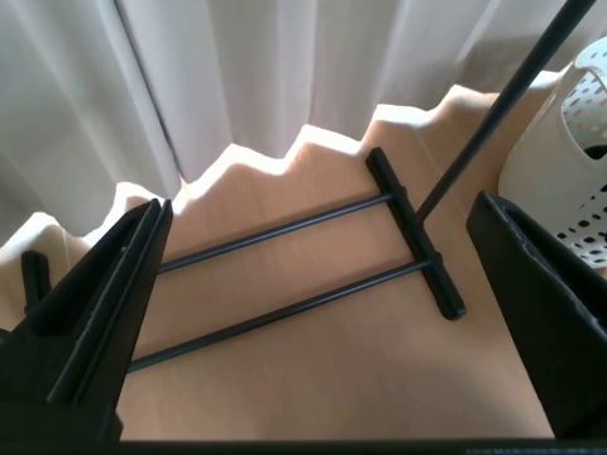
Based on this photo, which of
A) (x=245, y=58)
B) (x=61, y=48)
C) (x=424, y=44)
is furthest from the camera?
(x=424, y=44)

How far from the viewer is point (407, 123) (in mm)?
1025

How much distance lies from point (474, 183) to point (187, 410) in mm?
770

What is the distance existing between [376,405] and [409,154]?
0.562 m

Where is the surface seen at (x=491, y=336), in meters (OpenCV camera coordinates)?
(0.360, 0.210, 0.803)

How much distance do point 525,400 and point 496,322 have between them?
14.2cm

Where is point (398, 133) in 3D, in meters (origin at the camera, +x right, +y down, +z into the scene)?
(0.230, -0.230, 1.011)

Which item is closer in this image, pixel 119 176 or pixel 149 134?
pixel 149 134

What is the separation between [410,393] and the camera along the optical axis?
0.747 metres

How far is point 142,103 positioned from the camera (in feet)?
2.058

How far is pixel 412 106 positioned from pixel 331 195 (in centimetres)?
30.4

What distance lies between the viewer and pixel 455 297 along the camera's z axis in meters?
0.807

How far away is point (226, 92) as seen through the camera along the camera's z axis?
75.3cm

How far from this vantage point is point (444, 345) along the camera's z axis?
789mm

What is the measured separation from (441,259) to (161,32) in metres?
0.645

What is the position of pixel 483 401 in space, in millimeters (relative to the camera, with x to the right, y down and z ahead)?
(323, 312, 748)

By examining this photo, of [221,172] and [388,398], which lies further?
[221,172]

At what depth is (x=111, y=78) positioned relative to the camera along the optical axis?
0.577m

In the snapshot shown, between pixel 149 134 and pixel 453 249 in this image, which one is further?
pixel 453 249

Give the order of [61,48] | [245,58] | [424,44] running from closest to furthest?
[61,48], [245,58], [424,44]

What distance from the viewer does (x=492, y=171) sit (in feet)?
3.209

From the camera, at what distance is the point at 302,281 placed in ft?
2.715

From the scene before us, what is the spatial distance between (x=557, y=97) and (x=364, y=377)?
22.70 inches
